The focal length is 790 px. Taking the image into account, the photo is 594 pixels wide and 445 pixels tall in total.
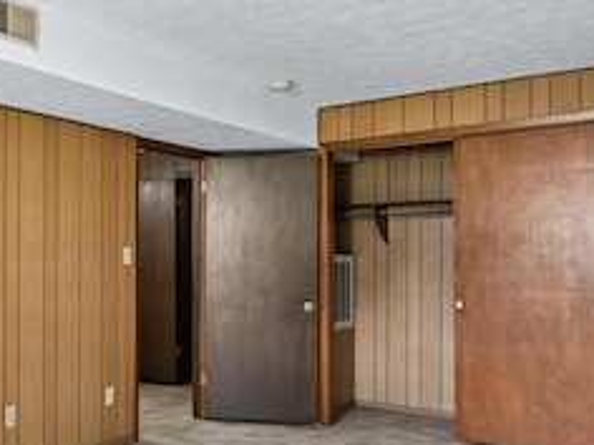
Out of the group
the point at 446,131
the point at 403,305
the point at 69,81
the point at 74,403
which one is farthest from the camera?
the point at 403,305

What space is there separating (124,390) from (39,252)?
4.03 feet

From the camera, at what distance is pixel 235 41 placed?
424 centimetres

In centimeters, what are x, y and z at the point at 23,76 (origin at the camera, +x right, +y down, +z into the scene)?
(-125, -68, 355)

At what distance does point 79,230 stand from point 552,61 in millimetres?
2866

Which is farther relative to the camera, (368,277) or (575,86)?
(368,277)

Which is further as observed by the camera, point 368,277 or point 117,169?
point 368,277

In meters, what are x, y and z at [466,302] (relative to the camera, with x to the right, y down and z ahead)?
(1.08, 0.56, 5.71)

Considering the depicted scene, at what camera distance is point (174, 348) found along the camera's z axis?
7.93m

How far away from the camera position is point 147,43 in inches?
164

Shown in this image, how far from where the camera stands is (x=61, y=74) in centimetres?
360

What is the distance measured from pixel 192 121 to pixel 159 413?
2.66 metres

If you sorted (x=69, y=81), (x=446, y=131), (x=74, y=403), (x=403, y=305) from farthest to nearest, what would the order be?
(x=403, y=305)
(x=446, y=131)
(x=74, y=403)
(x=69, y=81)

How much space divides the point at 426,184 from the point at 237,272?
1.76 m

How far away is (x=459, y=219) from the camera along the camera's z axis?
5.79 metres

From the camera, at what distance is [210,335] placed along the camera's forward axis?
613 cm

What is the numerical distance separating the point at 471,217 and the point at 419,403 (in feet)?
5.95

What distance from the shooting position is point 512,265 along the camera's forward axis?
5.58 meters

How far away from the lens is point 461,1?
3876mm

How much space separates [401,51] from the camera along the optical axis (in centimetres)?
464

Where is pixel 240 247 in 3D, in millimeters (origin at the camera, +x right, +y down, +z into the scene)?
(-453, 198, 6155)

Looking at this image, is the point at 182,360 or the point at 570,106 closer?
the point at 570,106

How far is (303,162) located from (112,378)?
221 centimetres
